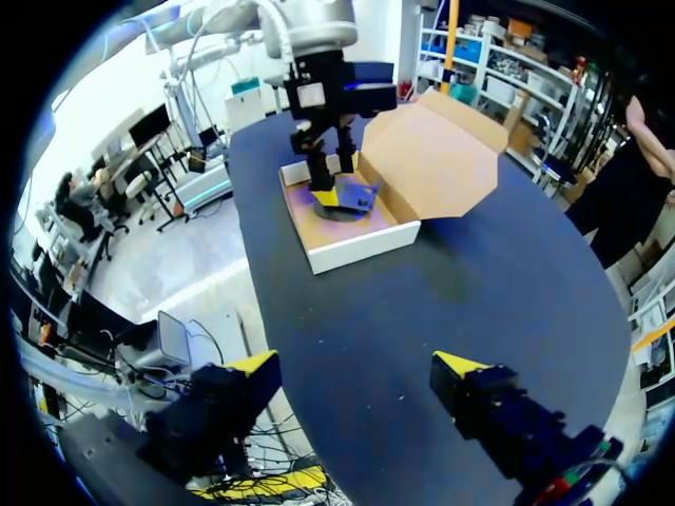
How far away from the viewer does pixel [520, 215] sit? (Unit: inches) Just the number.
13.5

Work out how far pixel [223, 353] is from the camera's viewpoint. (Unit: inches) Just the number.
32.2

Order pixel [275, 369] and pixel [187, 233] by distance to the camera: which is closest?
pixel [275, 369]

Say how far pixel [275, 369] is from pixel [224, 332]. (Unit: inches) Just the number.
38.6

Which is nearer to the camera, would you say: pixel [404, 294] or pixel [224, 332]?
pixel [404, 294]

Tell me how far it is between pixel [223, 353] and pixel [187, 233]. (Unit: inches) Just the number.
43.4

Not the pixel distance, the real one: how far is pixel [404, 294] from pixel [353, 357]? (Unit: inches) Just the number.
3.7

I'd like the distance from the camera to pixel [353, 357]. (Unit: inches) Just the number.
8.6

